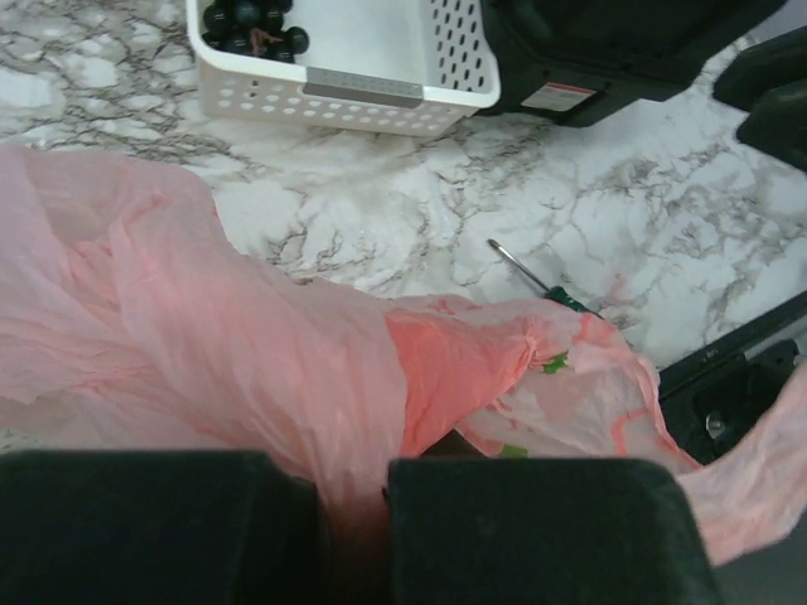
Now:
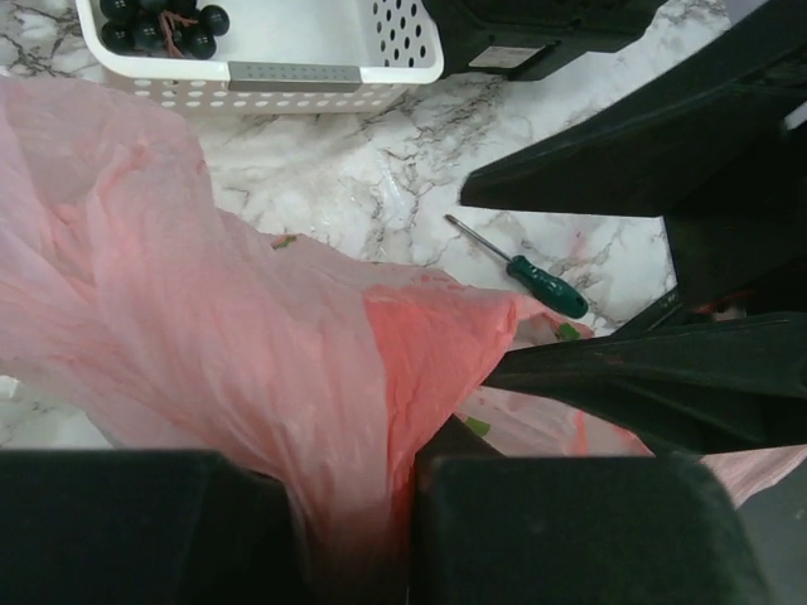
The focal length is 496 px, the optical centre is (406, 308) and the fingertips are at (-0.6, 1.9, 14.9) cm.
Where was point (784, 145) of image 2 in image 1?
out of view
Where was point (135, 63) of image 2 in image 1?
[228, 59]
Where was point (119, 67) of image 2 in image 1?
[214, 60]
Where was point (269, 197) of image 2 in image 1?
[324, 201]
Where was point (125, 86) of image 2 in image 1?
[212, 84]
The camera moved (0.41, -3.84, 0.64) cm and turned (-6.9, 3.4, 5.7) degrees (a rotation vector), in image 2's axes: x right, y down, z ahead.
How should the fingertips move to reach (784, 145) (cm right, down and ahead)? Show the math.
Same point in image 1: out of view, so can't triangulate
Estimated depth ≈ 13.5 cm
Right of the camera ≈ 10.5 cm
Down from the camera ≈ -4.5 cm
Offset = (right, down, depth) - fingertips = (10.5, -4.5, 13.5) - (-0.6, 1.9, 14.9) = (11.1, -6.4, -1.4) cm
Would closing now pinch that exact spot? no
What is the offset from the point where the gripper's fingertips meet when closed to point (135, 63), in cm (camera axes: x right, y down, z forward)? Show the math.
Same point in image 1: (228, 59)
Lens distortion: small
Without the rotation = (228, 59) rotated by (6.9, -3.4, -5.7) degrees = (150, -6)
Parallax in y = -6 - 63 = -69 px
Pixels from centre = -6 - 308 = -314 px
Depth = (focal length · move down - pixels from centre · move ahead) / parallax = (496 · (-3.84) - (-314) · 0.64) / (-69) = (-1904.64 - (-200.96)) / (-69) = -1703.68 / (-69) = 24.7 cm
Right of the camera ≈ -13.8 cm
Down from the camera ≈ -12.3 cm
Offset = (right, down, depth) - fingertips = (-13.8, -12.3, 24.7) - (-0.6, 1.9, 14.9) = (-13.2, -14.2, 9.8) cm
Would closing now pinch that exact spot? no
